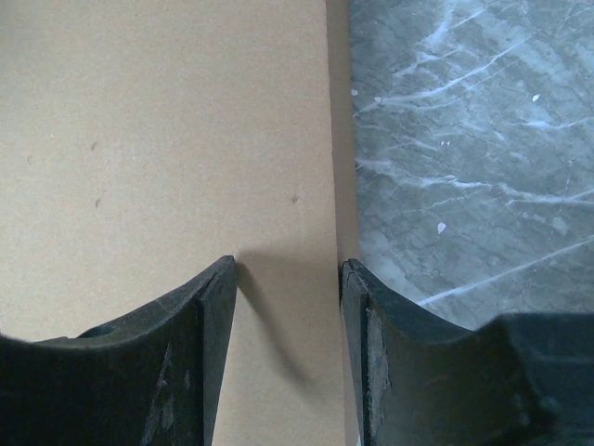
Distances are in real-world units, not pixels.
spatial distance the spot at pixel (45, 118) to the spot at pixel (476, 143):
203 mm
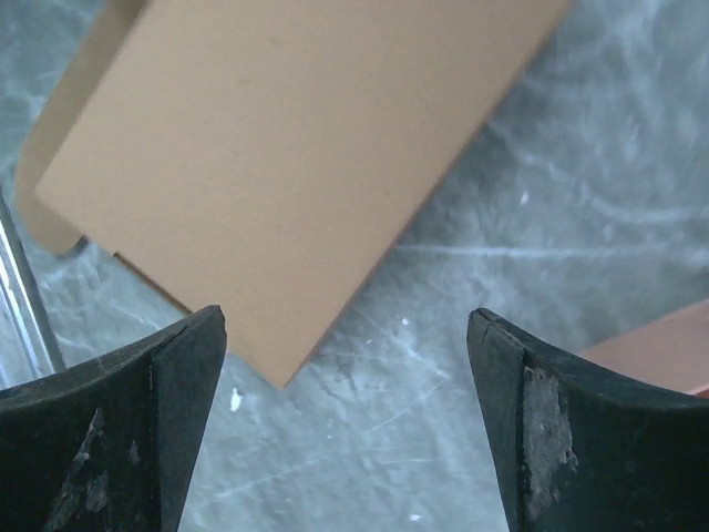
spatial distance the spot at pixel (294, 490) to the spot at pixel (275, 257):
178 mm
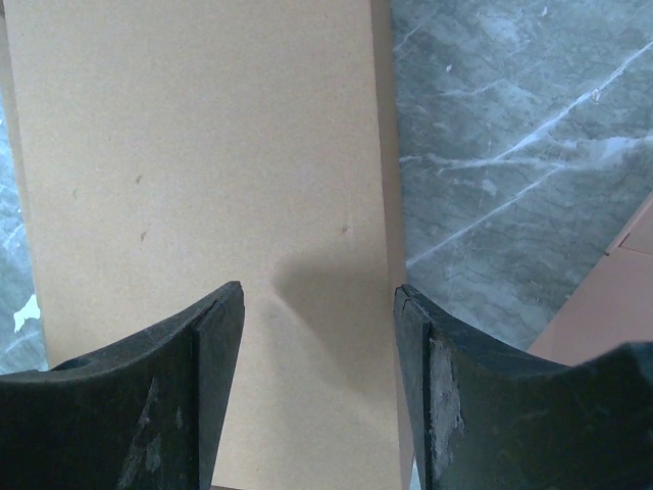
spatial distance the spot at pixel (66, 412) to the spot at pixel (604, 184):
213 mm
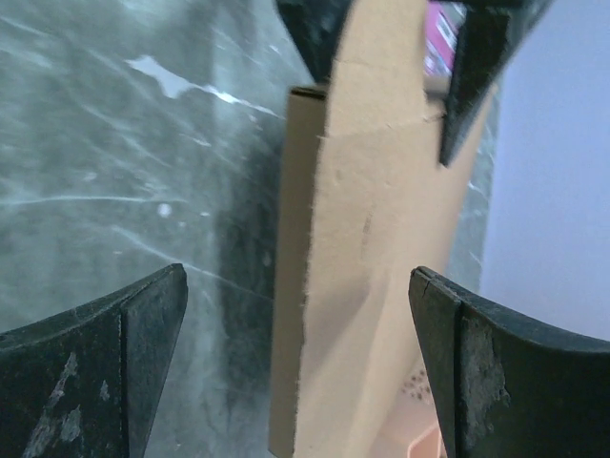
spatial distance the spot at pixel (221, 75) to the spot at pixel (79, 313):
208 mm
